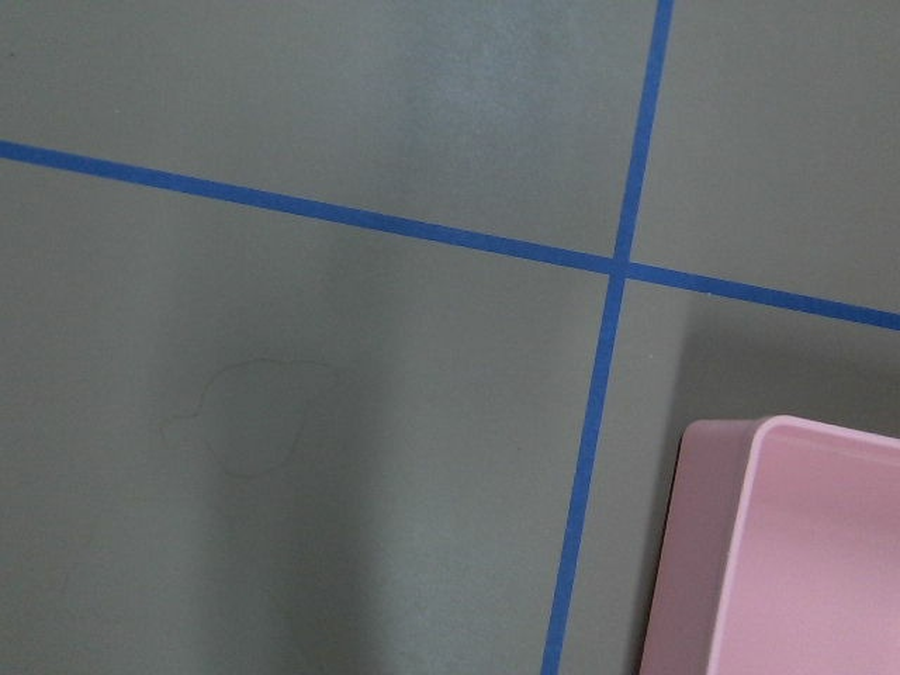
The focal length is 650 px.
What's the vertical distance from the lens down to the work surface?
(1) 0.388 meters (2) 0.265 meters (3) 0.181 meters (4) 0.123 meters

1

